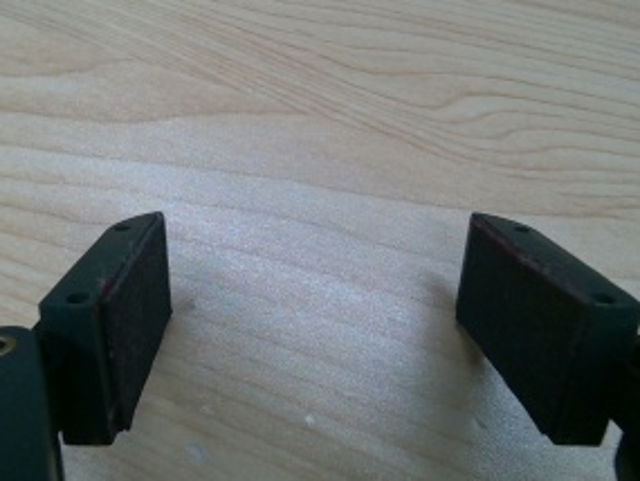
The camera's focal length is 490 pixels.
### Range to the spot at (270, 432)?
9.9 centimeters

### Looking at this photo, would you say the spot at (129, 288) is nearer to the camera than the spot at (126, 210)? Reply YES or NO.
YES

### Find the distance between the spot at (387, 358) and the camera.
10.8 centimeters

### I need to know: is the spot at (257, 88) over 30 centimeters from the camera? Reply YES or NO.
NO

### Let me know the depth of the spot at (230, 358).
10.5 centimeters

